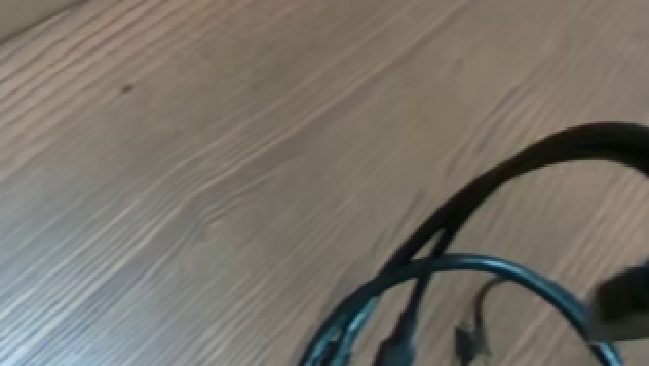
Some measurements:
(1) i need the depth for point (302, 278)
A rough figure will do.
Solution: Roughly 43 cm from the viewpoint.
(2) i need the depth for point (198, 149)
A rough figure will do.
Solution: Roughly 44 cm from the viewpoint.
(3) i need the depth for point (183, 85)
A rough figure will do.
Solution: Roughly 46 cm from the viewpoint.
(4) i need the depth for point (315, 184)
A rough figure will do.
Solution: Roughly 47 cm from the viewpoint.
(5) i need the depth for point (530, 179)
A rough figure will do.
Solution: Roughly 57 cm from the viewpoint.
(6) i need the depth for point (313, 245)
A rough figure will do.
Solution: Roughly 44 cm from the viewpoint.
